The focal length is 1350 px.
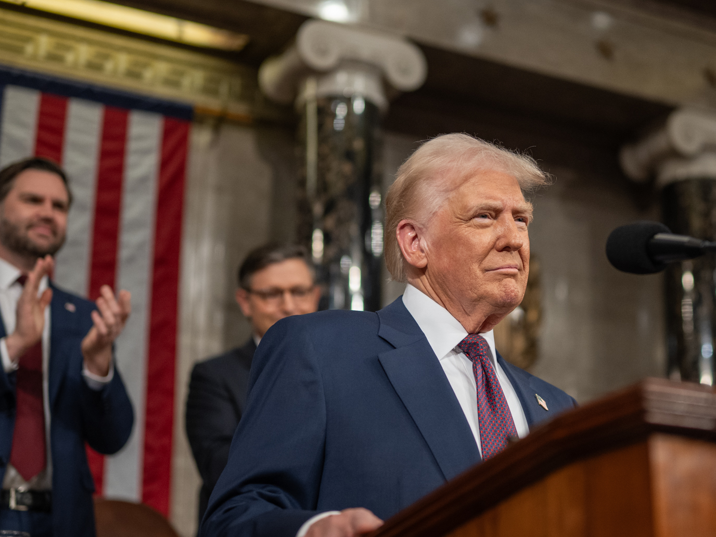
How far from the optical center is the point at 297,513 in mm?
1710

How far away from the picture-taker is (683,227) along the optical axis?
675cm

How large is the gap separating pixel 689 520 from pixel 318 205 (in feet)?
15.7

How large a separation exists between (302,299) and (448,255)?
6.77 feet

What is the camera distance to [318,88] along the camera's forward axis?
19.8 ft

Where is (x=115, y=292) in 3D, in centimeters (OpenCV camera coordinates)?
(-102, 10, 582)

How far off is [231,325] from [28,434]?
2.55m

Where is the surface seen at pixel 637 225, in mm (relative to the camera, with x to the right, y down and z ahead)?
(561, -86, 2680)

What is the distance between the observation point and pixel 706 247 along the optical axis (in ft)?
8.73

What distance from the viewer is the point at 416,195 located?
88.0 inches

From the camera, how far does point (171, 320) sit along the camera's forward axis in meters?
5.97

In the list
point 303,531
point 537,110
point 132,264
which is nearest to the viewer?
point 303,531

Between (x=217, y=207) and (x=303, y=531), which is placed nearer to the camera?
(x=303, y=531)

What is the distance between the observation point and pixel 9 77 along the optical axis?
19.4 ft

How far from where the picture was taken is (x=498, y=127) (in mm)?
7129

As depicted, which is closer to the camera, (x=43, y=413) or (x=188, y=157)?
(x=43, y=413)

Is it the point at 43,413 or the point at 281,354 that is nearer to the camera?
the point at 281,354

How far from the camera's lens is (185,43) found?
6.42 metres

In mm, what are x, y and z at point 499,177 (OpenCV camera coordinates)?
(232, -150, 2196)

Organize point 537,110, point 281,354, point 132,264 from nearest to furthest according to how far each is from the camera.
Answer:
point 281,354 → point 132,264 → point 537,110

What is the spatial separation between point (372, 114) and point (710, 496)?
196 inches

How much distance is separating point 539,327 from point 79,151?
239 cm

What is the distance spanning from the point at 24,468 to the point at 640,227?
6.00 ft
